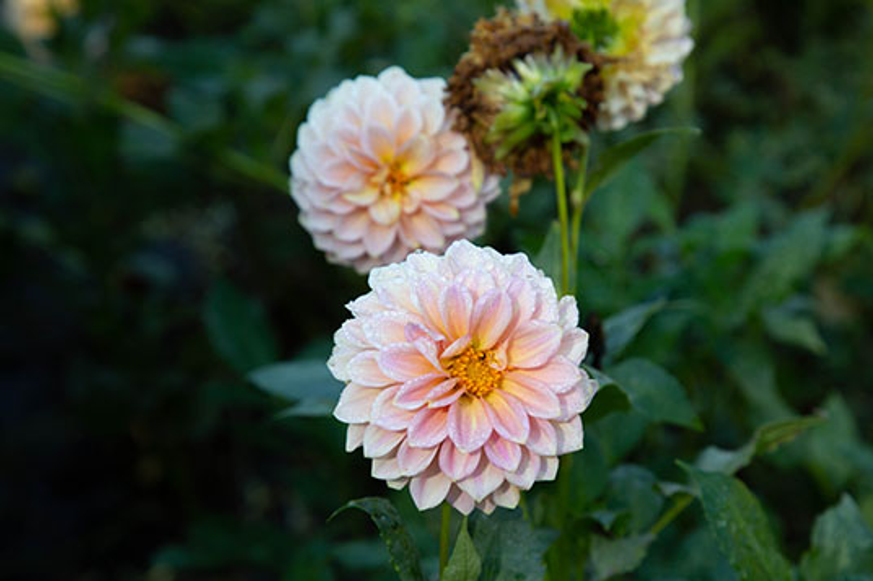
### Find the distance between the dahlia petal near 491,318 and the camera. (in centimetres)
54.9

### How far off is the green leaf near 745,539 from whoever took this picture? (in centimetres)
61.6

### Which is farther away in this picture, the yellow flower center near 474,371 or the spot at pixel 333,129?
spot at pixel 333,129

### The yellow flower center near 474,371 and the green stem near 562,214: distance? (in centimetres)
8.7

